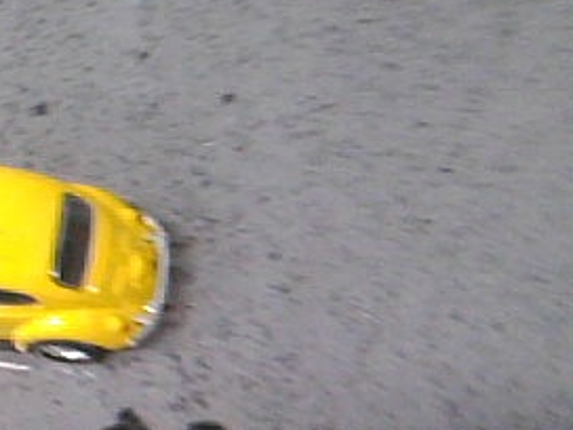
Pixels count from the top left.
- farther from camera: the surface at x=298, y=304 than the surface at x=348, y=26? True or false?
- False.
- Compute the depth of the surface at x=515, y=79 in camera coordinates.
- 0.340 metres.
- Check if the surface at x=192, y=3 is closer to camera than the surface at x=114, y=388. True or false?
- False.
- What distance is there between the surface at x=348, y=26 and the surface at x=114, y=388?
- 0.144 metres.
- i need the depth for the surface at x=552, y=95
- 0.338 metres.
- What's the distance from my viewpoint to the surface at x=253, y=197?
- 0.312 metres.
